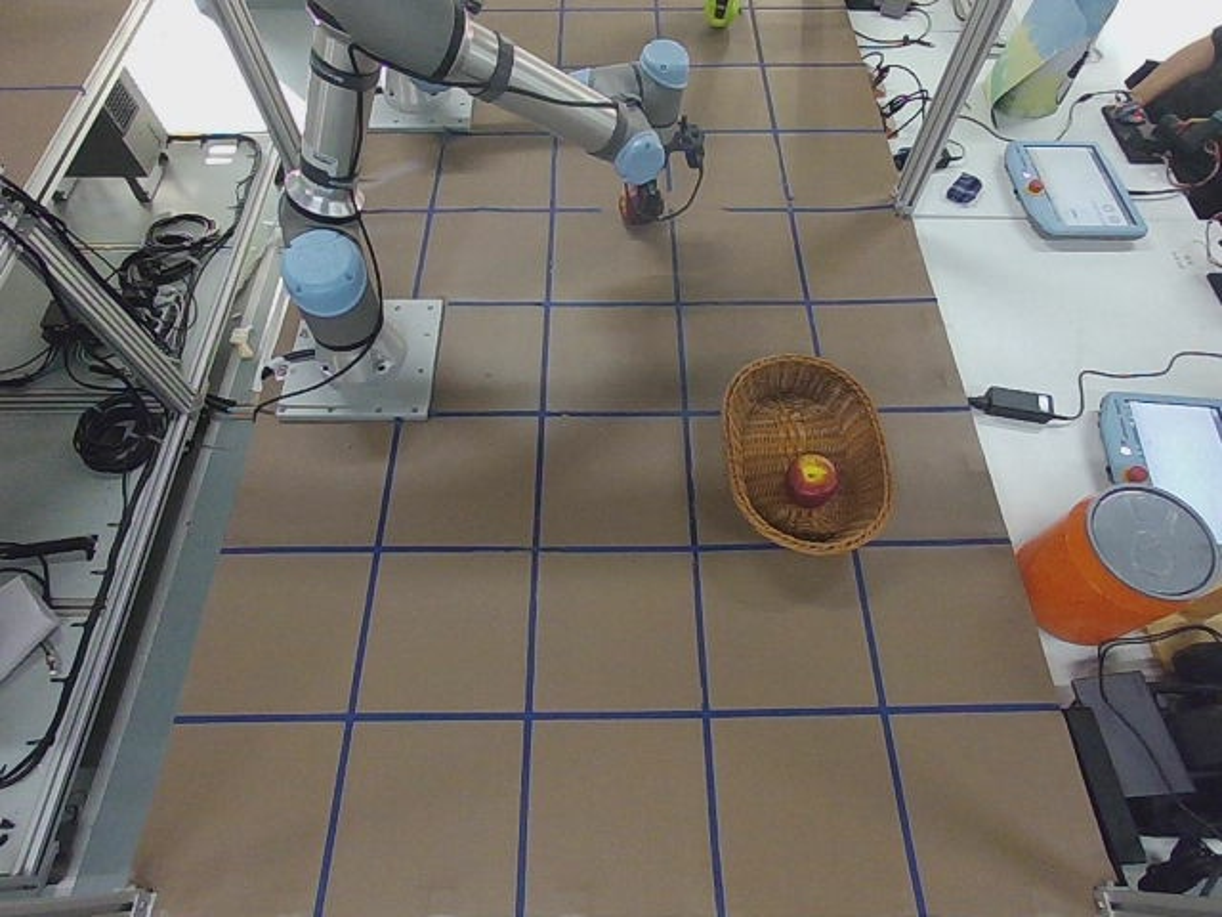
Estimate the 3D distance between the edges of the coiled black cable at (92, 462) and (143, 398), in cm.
20.8
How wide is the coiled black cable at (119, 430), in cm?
21.4
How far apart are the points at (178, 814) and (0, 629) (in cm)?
110.4
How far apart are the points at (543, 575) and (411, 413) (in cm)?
36.6
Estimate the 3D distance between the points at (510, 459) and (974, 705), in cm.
75.2
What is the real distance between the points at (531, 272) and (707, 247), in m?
0.34
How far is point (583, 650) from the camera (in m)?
0.99
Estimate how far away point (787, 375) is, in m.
1.17
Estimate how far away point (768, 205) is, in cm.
142.2
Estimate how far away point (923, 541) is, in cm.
106.0
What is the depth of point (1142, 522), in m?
0.93
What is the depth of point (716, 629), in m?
1.00
